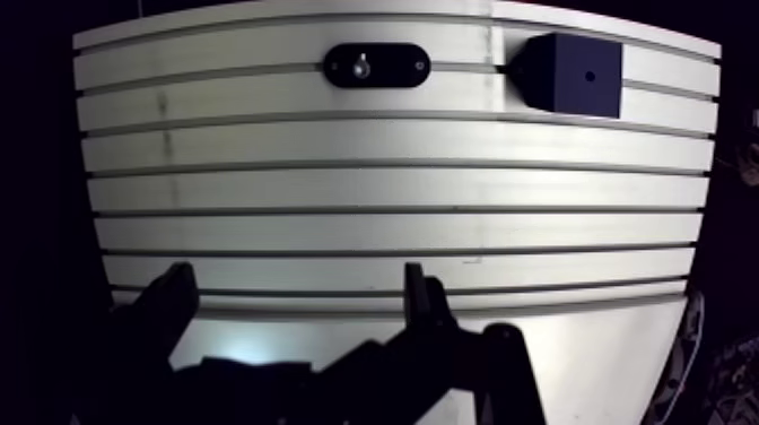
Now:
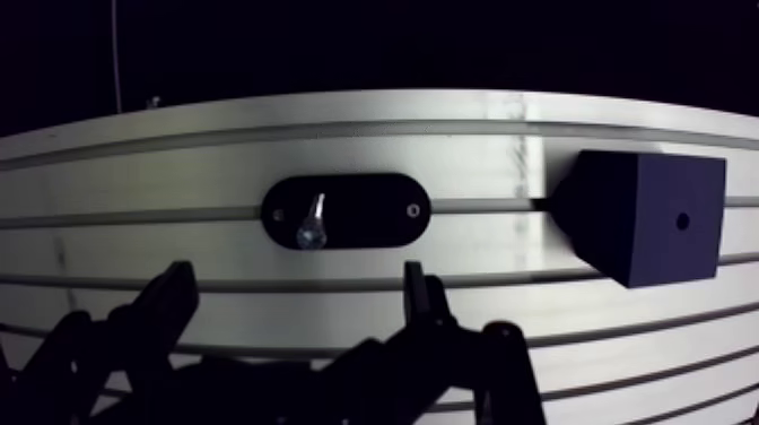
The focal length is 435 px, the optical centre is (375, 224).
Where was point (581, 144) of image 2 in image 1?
[529, 33]
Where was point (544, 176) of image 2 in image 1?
[504, 52]
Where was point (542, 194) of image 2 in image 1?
[503, 63]
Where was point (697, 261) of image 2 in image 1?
[602, 101]
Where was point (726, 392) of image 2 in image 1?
[659, 241]
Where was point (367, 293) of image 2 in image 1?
[388, 120]
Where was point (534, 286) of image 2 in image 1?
[499, 123]
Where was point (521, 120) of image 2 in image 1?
[489, 16]
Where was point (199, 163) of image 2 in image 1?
[279, 35]
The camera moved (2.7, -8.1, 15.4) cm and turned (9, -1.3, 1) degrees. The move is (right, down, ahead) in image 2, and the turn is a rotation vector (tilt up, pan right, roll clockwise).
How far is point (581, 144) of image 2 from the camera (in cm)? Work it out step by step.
Match in image 1: (529, 33)
Lens distortion: too large to triangulate
Estimated depth ~ 26.4 cm
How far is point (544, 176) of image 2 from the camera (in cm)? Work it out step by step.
Match in image 1: (504, 52)
Lens distortion: too large to triangulate
Estimated depth ~ 26.8 cm
